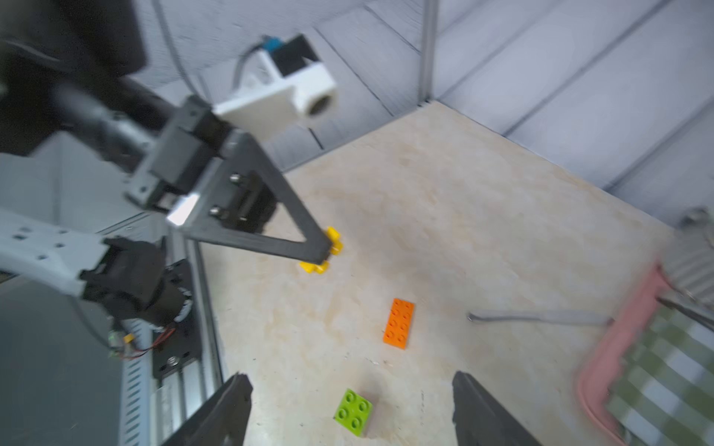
Left or right: which way must the jaws travel to line up with the green-checked cloth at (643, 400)?
right
left or right to line up w/ the pink tray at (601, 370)?
right
how far till the fingertips are even with the green-checked cloth
Give it in inches.
4.1
What is the projected distance from the fingertips to the pink tray along the approach direction (inches)?
5.5
Is the lime green lego brick beyond where the jaws end up after a 8 inches advance along their pointing direction? True or false?
False
how about the green-checked cloth, up or down from the gripper axis in the gripper cam?
down
How much should the hand move up or down, in its own frame, to line up with the lime green lego brick (inches)? Positive means up.
-7.3
